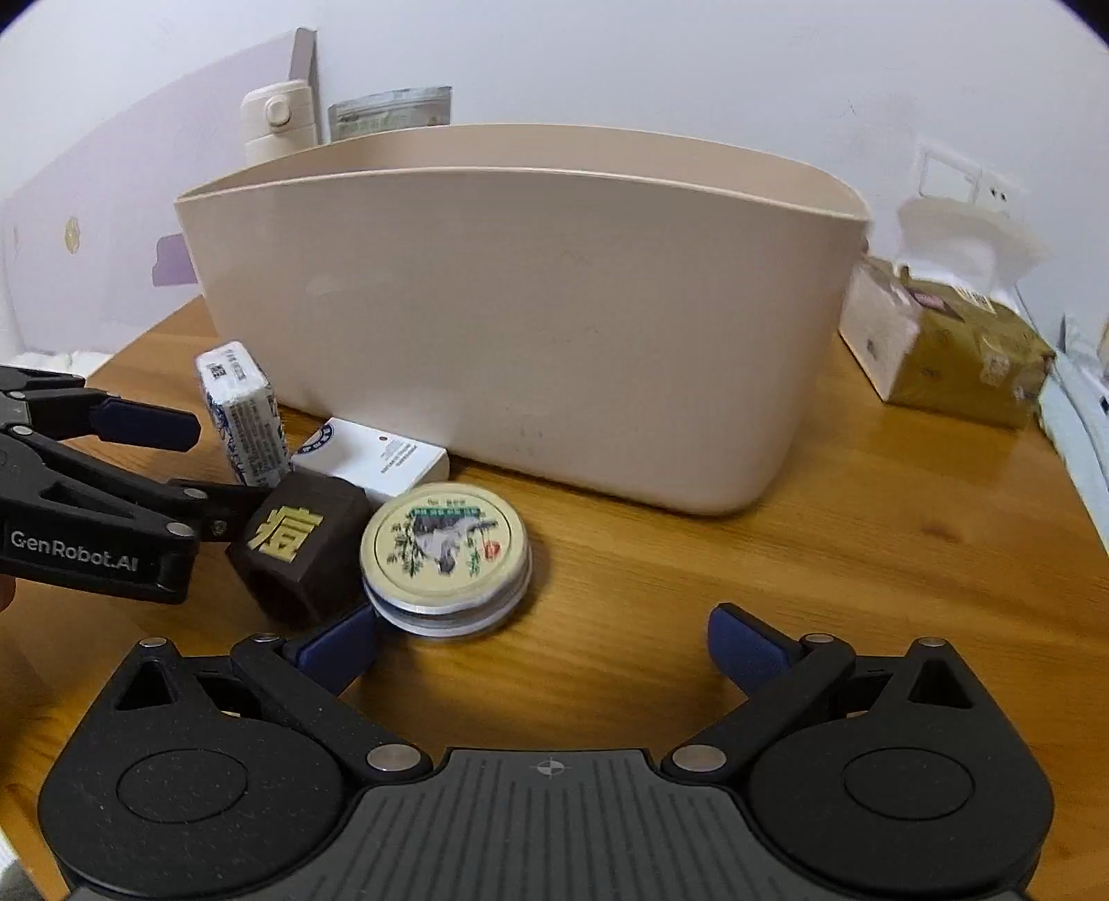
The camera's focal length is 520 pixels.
Measured from the camera, the flat white box seen at x=371, y=461 is 193 mm away.
In this image, the depth of the round tin is roughly 153 mm.
Of the cube and the gold tissue box seen at x=950, y=347, nearest the camera position is the cube.
The real width of the round tin is roughly 51 mm.
The image puts the beige storage bin at a depth of 142 mm.
